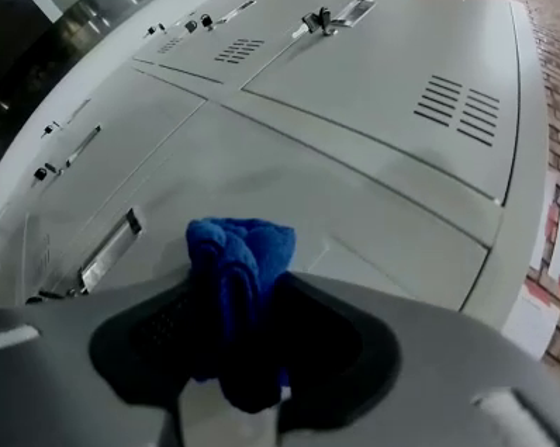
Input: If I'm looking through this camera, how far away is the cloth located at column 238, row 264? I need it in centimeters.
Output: 8.6 centimeters
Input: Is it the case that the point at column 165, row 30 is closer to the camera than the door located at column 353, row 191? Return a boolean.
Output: false
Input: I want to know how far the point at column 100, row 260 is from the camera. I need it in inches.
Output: 6.7 inches
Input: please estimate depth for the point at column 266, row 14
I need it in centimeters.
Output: 26.5 centimeters
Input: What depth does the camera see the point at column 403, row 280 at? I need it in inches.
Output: 4.4 inches
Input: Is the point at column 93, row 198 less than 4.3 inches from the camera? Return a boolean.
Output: false
